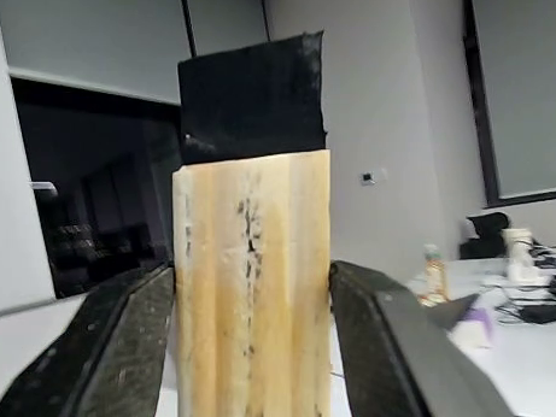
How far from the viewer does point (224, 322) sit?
88 millimetres

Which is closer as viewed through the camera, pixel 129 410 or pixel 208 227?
pixel 129 410

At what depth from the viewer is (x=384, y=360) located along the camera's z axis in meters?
0.060

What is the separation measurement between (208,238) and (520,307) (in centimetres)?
107.5

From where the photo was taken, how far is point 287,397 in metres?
0.086

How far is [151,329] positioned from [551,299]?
1210 millimetres

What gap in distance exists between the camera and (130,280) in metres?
0.077

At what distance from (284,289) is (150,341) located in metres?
0.033

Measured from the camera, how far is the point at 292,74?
0.105 metres

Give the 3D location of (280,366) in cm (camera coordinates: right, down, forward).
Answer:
(0.1, 3.9, 8.6)

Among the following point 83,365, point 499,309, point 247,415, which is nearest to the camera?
point 83,365

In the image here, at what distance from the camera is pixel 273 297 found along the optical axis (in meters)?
0.088

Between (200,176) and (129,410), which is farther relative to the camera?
(200,176)

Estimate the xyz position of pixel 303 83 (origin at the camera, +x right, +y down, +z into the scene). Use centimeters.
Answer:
(0.7, -3.3, 10.4)

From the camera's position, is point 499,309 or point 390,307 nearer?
point 390,307

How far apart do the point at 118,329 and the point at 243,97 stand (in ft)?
0.231

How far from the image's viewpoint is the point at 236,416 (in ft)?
0.275

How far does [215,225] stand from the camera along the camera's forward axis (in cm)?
9.1

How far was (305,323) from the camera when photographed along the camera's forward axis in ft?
0.294

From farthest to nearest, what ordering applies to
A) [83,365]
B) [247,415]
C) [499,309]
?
[499,309] > [247,415] > [83,365]

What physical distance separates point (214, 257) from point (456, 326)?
0.853 meters

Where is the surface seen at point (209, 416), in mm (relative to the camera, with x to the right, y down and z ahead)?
(-17, 52, 86)
